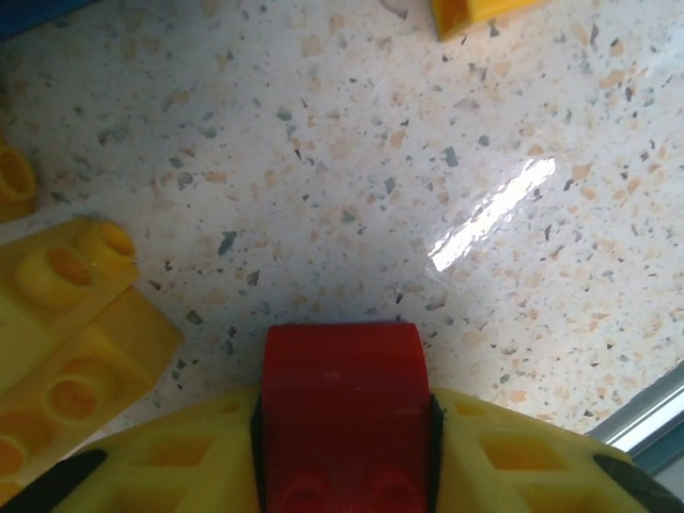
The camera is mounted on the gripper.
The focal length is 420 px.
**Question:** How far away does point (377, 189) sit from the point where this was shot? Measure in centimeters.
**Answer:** 8.4 centimeters

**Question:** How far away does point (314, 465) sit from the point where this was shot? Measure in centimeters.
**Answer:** 7.8 centimeters

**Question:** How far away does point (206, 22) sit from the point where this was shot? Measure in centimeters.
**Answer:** 7.3 centimeters

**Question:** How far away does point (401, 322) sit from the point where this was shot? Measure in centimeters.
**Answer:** 9.2 centimeters

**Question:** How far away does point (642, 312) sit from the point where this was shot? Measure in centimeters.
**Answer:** 9.8 centimeters

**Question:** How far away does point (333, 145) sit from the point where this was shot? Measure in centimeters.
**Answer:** 8.1 centimeters

